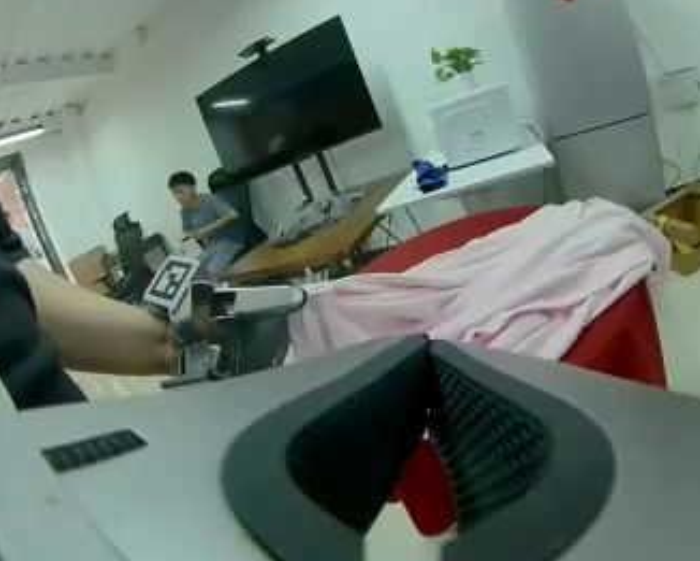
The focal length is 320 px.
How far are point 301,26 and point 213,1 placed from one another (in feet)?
3.23

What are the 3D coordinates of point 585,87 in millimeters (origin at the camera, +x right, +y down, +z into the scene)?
(991, -789, 977)

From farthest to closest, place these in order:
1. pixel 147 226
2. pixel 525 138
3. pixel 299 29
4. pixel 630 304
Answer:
1. pixel 147 226
2. pixel 299 29
3. pixel 525 138
4. pixel 630 304

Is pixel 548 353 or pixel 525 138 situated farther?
pixel 525 138

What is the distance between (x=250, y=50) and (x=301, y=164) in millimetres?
895

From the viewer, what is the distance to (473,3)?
133.0cm

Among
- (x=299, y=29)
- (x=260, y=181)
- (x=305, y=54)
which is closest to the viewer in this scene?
(x=305, y=54)

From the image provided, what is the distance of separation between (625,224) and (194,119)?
330.8cm

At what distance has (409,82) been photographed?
5.822 ft

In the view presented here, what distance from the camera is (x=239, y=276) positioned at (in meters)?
1.17

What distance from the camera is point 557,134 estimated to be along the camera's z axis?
1.15 metres

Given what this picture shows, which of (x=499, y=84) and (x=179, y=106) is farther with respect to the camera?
(x=179, y=106)

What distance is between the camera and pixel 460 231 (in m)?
0.76

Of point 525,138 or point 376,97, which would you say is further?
point 376,97

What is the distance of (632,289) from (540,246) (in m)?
0.15

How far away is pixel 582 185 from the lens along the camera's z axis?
1.23 meters

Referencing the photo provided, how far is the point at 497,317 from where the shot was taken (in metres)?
0.40

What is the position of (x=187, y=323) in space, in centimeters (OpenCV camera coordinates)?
(-17.6, 5.2, 36.4)

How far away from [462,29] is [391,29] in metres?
0.46

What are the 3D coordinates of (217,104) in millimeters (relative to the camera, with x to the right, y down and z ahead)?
(-965, -1136, 2026)

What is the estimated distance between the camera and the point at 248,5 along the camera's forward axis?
1957 millimetres

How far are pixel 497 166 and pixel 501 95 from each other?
25.4 cm

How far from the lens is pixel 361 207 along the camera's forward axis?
1.31 m
